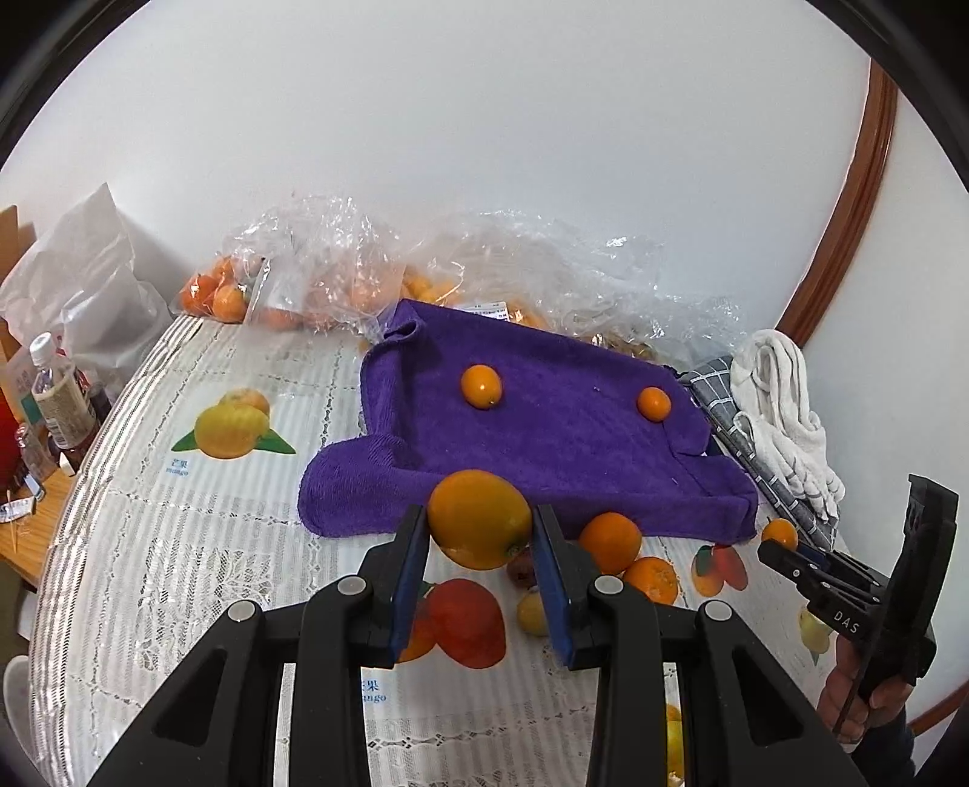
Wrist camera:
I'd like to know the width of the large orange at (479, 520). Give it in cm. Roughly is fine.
Best guess: 3 cm.
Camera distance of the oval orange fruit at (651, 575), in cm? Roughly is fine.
It's roughly 19 cm from the lens.
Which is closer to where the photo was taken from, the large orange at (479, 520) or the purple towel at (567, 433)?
the large orange
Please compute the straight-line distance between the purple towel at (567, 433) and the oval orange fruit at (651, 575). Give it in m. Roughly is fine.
Just about 0.15 m.
